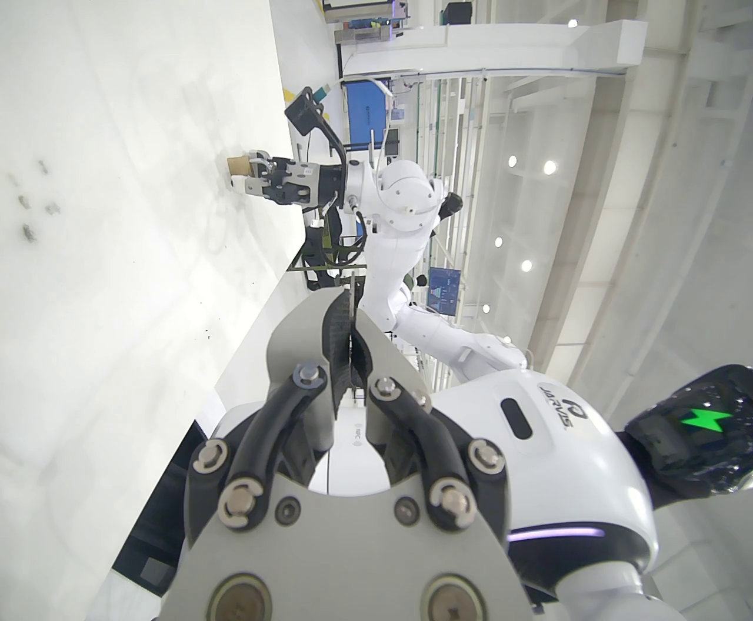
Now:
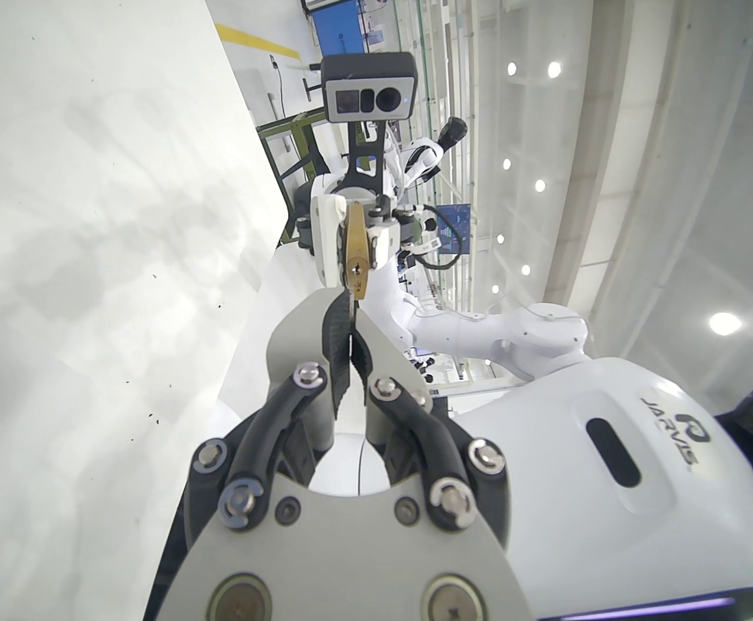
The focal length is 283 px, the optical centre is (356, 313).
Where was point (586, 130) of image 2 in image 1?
[571, 223]
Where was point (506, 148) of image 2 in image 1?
[500, 228]
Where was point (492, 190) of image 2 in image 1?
[484, 262]
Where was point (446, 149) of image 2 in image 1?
[443, 218]
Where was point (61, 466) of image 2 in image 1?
[154, 334]
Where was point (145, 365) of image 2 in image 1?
[206, 300]
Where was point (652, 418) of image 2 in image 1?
[548, 403]
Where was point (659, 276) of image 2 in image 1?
[629, 362]
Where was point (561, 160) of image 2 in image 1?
[547, 246]
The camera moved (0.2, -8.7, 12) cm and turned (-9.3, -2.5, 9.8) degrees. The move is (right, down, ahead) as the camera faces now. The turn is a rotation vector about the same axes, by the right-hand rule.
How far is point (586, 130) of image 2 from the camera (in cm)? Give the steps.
Same point in image 1: (571, 223)
Lens distortion: too large to triangulate
Estimated depth ~ 343.2 cm
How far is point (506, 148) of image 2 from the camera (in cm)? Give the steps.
Same point in image 1: (500, 228)
Lens distortion: small
Corrected for the turn = (500, 228) rotated by (9.3, 2.5, -9.8) degrees = (505, 145)
Parallax in y = 145 - 148 = -3 px, too small to triangulate
Estimated depth ~ 464.6 cm
